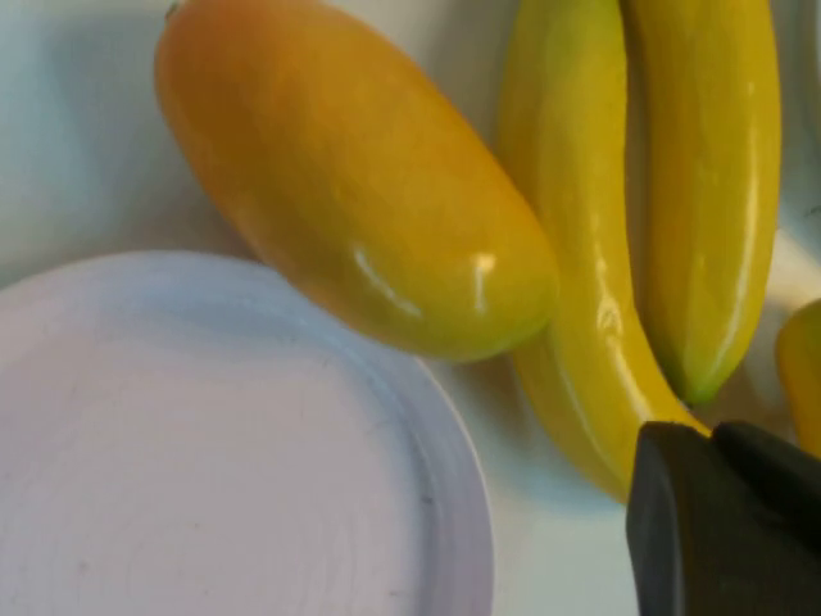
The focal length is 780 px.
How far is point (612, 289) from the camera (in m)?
0.22
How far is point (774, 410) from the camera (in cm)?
28.1
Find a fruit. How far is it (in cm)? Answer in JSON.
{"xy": [357, 182], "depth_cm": 17.6}
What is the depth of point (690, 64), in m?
0.23
